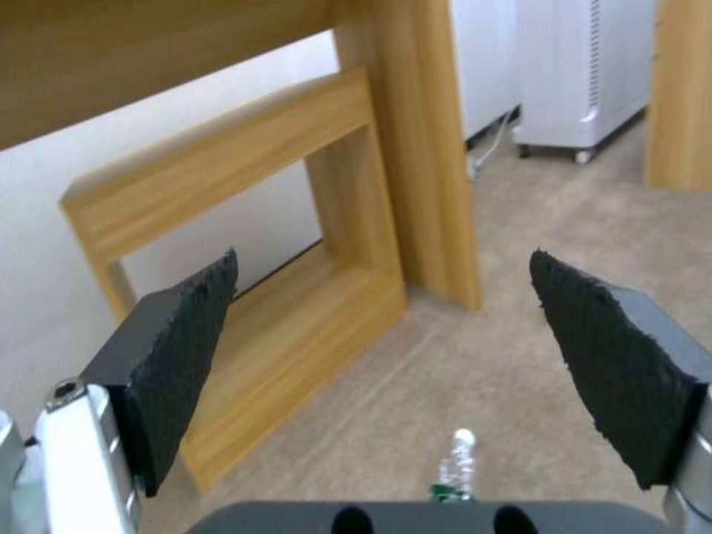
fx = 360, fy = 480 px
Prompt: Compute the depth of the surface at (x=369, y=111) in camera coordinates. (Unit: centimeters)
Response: 77.5 centimeters.

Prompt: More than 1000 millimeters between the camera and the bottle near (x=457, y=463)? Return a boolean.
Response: False

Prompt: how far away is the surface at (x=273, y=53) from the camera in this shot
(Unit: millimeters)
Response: 1131 millimeters.

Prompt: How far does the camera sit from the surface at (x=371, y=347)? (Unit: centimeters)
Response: 87.4 centimeters.

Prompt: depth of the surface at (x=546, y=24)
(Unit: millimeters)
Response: 1192 millimeters.

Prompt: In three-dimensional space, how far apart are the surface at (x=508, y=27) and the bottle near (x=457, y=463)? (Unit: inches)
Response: 69.0 inches.

